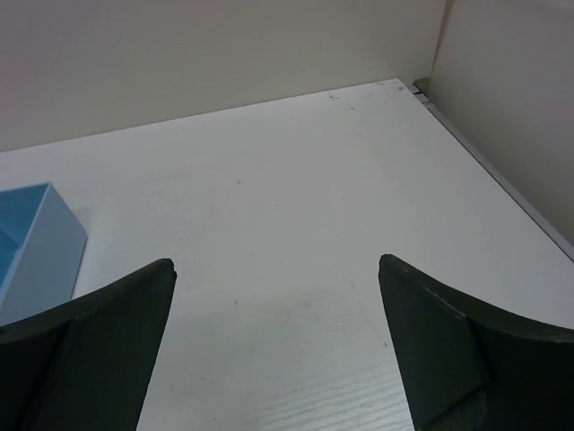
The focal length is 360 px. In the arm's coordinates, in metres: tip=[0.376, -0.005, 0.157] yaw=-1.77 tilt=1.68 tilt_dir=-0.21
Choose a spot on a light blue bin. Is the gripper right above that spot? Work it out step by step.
Light blue bin: pixel (42, 235)
Spot straight below the gripper: (303, 391)
Error right in the picture ≈ -0.206 m
Error up in the picture ≈ 0.105 m
Picture right, in the arm's axes = (cos(yaw), sin(yaw)) = (cos(-1.77), sin(-1.77)) = (-0.198, -0.980)
Picture up, in the arm's axes = (-sin(yaw), cos(yaw)) = (0.980, -0.198)
Move = error right × picture right + error up × picture up = -0.206 × (-0.198, -0.980) + 0.105 × (0.980, -0.198) = (0.144, 0.181) m
New position = tip + move = (0.376, -0.005) + (0.144, 0.181) = (0.520, 0.176) m
Length of the move = √(0.144² + 0.181²) = 0.231 m
Lined up (within 0.02 m)? 0.231 ≥ 0.02, so no
